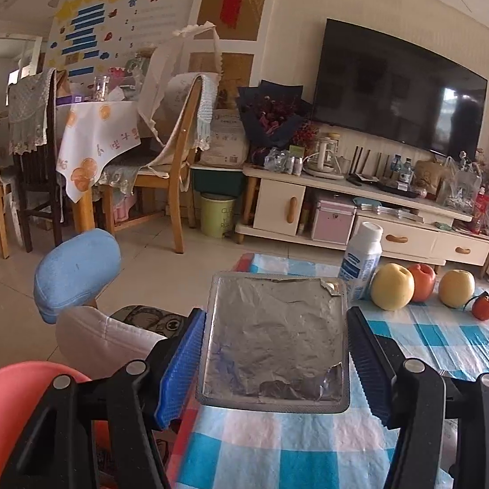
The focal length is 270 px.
<question>Estimate the real-world distance between the yellow apple at x=393, y=283 and the white plastic bottle at x=361, y=256.
A: 5.1 centimetres B: 7.5 centimetres</question>
<answer>B: 7.5 centimetres</answer>
<question>Range to the pink bin at x=334, y=213?
A: 143.9 centimetres B: 255.2 centimetres</question>
<answer>A: 143.9 centimetres</answer>
<question>Width of the pink bin at x=334, y=213 please.
A: 31.0 centimetres B: 21.5 centimetres</question>
<answer>B: 21.5 centimetres</answer>
